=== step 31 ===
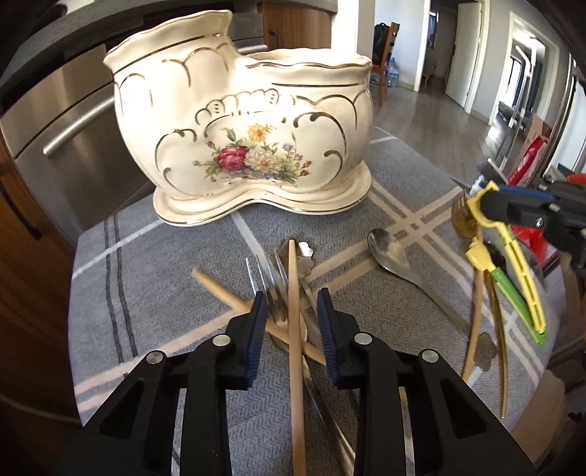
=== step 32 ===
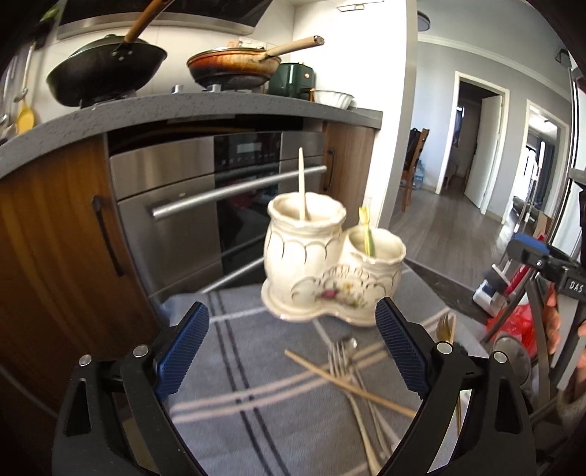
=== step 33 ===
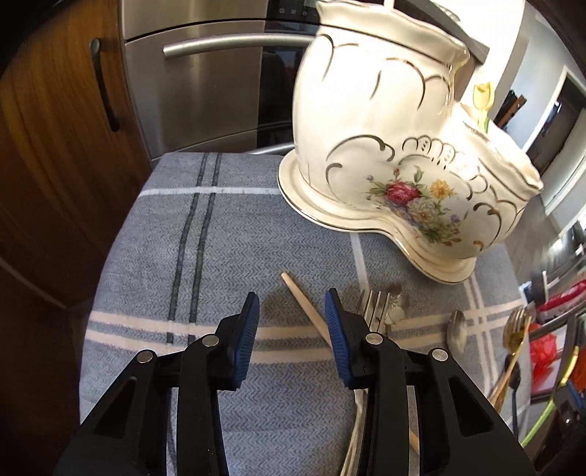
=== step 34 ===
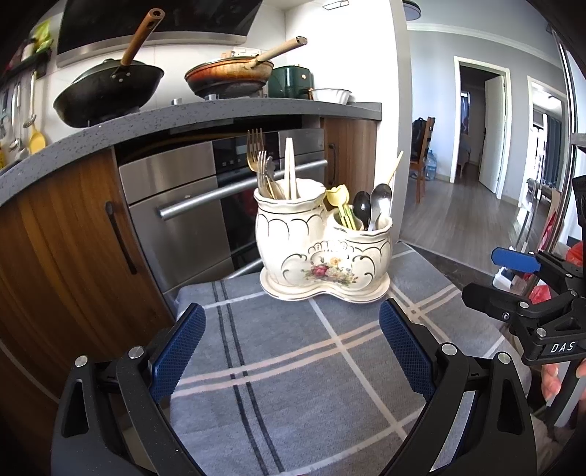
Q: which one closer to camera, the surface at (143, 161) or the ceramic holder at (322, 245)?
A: the ceramic holder at (322, 245)
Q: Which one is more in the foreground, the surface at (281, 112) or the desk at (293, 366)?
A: the desk at (293, 366)
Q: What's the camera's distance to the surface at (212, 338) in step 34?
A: 0.252 m
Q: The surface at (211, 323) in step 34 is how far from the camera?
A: 0.273 m
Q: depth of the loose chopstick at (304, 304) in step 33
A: 0.136 m
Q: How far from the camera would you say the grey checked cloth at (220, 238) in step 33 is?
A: 0.154 m
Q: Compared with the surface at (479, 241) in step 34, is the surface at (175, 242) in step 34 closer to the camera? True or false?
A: true
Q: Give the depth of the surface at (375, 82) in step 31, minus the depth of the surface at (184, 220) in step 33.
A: 1.951 m
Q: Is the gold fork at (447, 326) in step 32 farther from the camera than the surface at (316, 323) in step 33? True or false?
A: true
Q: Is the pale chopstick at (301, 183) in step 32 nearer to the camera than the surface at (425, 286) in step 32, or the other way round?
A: the pale chopstick at (301, 183) in step 32
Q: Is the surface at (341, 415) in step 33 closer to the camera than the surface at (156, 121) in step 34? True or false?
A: true
